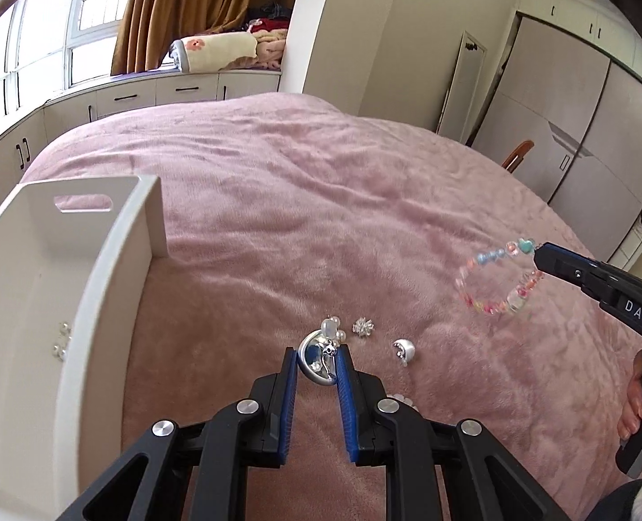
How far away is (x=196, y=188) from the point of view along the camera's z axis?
13.59 inches

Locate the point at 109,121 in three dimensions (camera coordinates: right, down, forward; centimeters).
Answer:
(-49.7, -35.4, 44.9)

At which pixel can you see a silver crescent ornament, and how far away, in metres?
(319, 365), 0.114 metres

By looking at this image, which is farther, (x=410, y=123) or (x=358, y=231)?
(x=410, y=123)

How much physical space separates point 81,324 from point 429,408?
0.278 m

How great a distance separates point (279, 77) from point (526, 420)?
181.4cm

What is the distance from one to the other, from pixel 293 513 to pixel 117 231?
231mm

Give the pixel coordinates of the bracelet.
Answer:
[495,287]

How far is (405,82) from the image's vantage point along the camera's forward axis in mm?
1507

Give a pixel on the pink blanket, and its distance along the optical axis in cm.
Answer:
[309, 202], 37.8 cm

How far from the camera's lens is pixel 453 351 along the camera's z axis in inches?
10.09

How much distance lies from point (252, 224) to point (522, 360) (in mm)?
373

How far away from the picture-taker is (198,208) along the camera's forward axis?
0.319 meters

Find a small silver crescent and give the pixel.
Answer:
(405,350)

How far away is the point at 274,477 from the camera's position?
14.7 cm

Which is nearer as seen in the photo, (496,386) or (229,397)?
(229,397)

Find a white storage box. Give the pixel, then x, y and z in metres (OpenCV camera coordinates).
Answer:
(99, 273), at (-0.130, 0.004, 0.123)

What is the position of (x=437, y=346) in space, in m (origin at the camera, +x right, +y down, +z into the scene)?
(0.123, 0.088, 0.261)

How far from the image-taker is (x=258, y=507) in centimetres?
12.7

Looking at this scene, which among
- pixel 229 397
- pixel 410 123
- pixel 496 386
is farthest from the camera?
pixel 410 123

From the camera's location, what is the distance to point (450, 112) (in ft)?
5.898

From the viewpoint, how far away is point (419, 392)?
0.227 m
